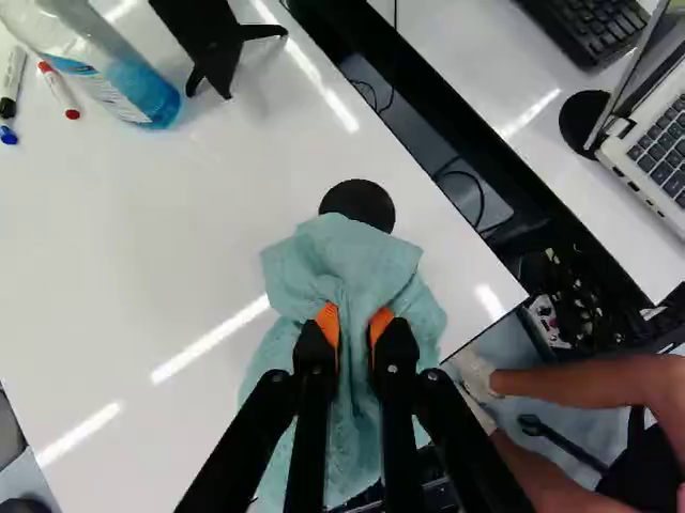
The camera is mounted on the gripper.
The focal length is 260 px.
When you look at this photo, can you tell me which of the two, the spot at (x=351, y=135) or the spot at (x=521, y=386), is positioned farther away from the camera that took it?
(A) the spot at (x=351, y=135)
(B) the spot at (x=521, y=386)
B
Quick one: depth of the keyboard at (x=583, y=26)?
(A) 5.6in
(B) 20.3in
(C) 10.6in
C
Camera-to-spot at (x=67, y=275) range?
(A) 12.5in
(B) 18.3in
(C) 27.0in
(D) 8.5in
A
Distance from camera: which is greater, the spot at (x=295, y=399) or the spot at (x=186, y=337)?
(A) the spot at (x=295, y=399)
(B) the spot at (x=186, y=337)
B
